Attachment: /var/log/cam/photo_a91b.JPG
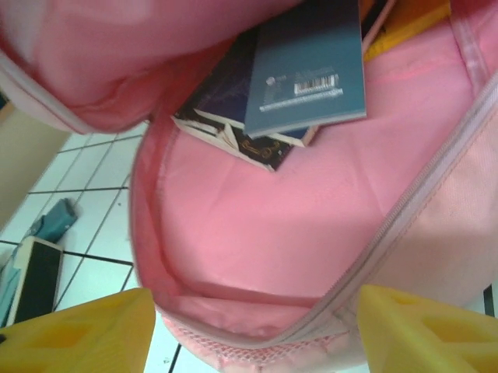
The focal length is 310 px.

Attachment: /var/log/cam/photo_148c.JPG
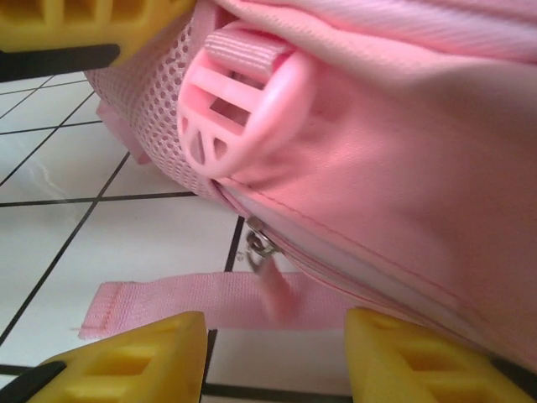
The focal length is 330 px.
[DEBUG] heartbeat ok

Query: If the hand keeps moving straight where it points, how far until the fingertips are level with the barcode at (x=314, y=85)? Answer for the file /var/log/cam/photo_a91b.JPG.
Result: around 16.8 cm
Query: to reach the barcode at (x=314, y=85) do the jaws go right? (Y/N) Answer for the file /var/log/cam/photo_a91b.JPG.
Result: Y
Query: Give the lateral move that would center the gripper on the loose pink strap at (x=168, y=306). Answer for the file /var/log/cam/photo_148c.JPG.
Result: 4.5 cm left
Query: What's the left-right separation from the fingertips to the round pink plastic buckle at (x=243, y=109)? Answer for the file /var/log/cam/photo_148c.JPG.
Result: 0.7 cm left
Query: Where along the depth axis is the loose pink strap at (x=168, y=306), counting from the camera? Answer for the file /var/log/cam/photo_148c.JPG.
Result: around 14.1 cm
